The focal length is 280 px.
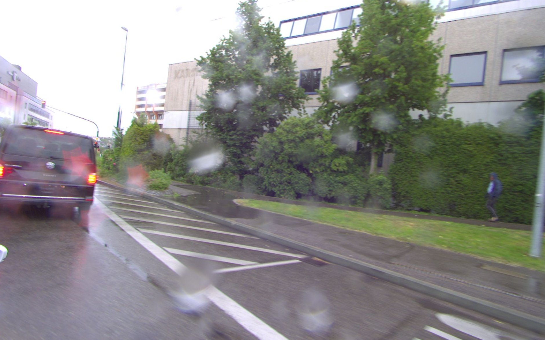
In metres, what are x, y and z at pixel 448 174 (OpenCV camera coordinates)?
(7.57, 0.18, 12.18)

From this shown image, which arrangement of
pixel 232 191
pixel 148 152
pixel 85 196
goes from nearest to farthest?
pixel 85 196 → pixel 148 152 → pixel 232 191

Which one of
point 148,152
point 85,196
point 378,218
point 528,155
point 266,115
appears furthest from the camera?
point 266,115

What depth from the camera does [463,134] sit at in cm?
1211

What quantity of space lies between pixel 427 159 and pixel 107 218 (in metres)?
25.6

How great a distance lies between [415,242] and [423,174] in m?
5.74

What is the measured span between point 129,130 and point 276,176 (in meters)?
8.26

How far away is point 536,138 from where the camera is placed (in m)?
11.0

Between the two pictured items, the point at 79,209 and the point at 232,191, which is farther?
the point at 232,191

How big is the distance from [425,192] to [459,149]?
2.20 m

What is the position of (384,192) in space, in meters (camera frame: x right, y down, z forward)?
(5.25, 1.02, 13.26)

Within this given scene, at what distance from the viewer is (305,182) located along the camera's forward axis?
15362mm

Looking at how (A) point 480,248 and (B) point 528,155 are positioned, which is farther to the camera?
(B) point 528,155

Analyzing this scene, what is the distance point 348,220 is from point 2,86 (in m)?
102

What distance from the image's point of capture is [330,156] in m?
15.2

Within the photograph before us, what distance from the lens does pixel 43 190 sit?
6.00m

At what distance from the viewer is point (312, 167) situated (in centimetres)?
1534

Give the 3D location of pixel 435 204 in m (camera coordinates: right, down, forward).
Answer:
(7.12, 1.47, 12.35)

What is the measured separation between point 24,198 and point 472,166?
1462 centimetres

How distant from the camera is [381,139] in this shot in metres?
14.3

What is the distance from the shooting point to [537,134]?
11.0m

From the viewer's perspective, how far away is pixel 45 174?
5.90 meters

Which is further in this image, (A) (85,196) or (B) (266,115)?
(B) (266,115)
